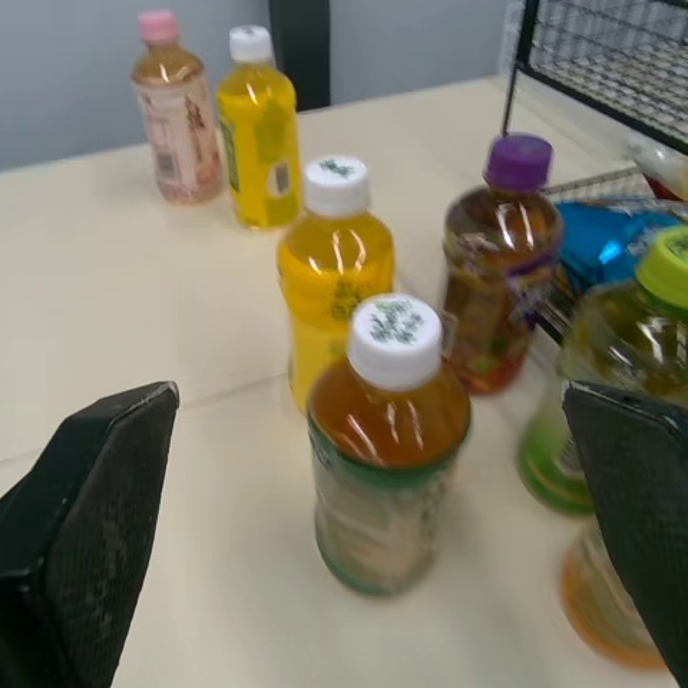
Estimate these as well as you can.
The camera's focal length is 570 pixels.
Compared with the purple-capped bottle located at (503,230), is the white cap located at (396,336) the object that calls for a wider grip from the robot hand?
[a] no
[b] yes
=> a
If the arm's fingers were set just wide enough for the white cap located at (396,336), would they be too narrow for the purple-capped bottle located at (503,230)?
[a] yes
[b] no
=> a
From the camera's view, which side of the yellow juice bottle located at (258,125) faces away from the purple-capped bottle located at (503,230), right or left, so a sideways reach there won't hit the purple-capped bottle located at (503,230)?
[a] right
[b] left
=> b
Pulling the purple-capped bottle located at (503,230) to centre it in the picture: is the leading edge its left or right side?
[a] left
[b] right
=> a
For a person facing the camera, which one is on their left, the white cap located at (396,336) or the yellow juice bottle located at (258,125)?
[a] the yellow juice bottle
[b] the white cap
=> b
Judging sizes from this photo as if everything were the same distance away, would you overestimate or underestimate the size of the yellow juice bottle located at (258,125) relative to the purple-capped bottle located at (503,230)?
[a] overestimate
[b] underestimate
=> b
